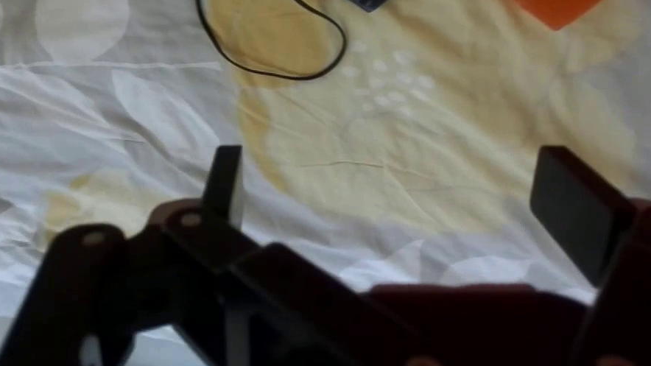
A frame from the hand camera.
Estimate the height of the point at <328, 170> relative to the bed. Approx. 0.0 inches
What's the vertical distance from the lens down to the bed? Approx. 16.9 inches
